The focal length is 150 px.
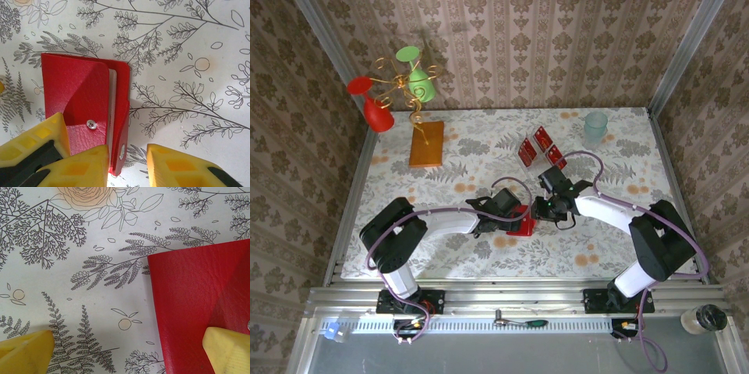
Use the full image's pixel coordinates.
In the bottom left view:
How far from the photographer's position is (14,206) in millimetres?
103

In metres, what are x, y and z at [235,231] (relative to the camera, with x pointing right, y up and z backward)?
(0.079, 0.036, -0.109)

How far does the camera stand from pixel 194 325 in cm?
9.2

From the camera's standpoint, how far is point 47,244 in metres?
0.10

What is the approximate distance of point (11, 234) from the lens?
102mm

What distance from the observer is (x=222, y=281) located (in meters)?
0.09

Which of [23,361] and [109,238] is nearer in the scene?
[23,361]

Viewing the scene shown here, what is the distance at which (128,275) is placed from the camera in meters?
0.10

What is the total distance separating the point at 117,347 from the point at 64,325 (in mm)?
39

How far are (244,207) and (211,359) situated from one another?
108 mm

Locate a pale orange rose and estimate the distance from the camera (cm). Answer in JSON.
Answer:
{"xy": [88, 196], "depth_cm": 10.6}

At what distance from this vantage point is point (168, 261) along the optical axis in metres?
0.09

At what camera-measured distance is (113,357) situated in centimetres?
10.2

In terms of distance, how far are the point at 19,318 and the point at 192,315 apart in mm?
111

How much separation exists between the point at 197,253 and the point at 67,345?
103 millimetres

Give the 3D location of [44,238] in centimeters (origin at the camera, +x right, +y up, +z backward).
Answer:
(-5.6, 2.9, -10.3)
